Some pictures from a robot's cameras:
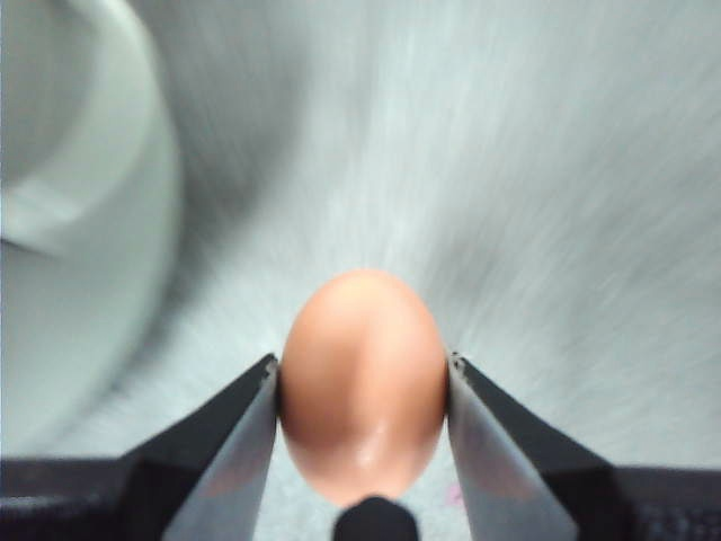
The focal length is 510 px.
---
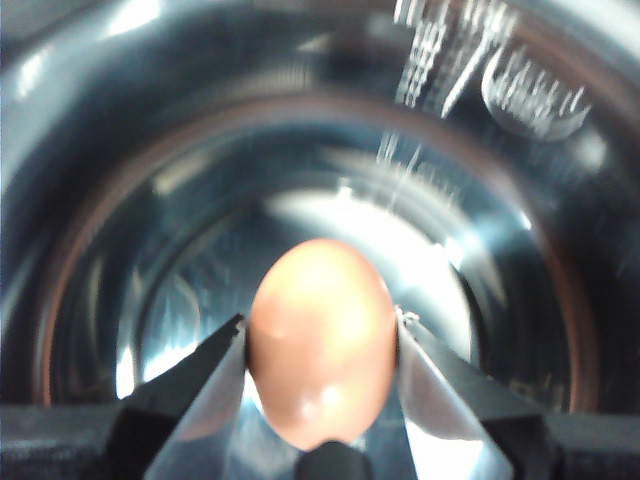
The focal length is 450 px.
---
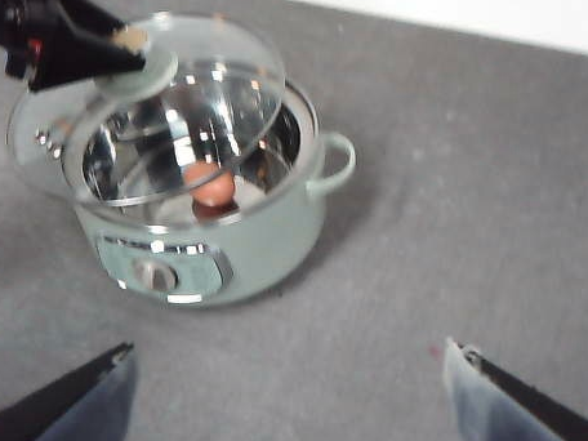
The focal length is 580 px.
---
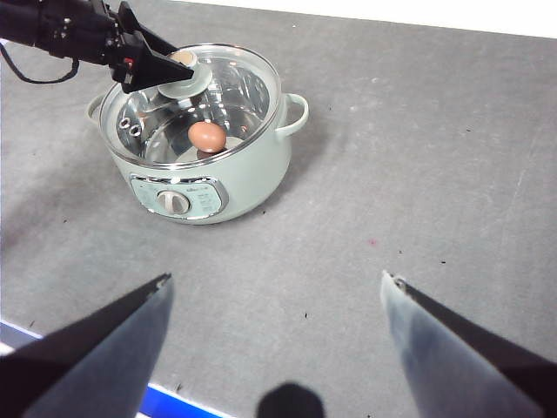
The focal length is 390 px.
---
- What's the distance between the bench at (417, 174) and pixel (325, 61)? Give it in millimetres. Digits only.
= 309
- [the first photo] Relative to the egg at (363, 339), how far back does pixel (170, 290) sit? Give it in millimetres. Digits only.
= 123
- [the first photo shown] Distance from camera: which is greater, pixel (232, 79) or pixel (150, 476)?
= pixel (232, 79)
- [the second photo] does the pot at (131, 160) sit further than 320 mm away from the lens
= No
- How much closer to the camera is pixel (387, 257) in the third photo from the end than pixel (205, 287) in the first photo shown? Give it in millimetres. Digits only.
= 54
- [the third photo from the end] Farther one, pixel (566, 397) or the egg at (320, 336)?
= pixel (566, 397)
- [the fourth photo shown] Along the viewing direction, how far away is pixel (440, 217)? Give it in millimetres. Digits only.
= 525
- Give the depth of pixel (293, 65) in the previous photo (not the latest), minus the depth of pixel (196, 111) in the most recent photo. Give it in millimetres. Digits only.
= 229
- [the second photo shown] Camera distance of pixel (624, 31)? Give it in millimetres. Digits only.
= 98
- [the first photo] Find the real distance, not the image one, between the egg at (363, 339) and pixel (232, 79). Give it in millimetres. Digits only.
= 186
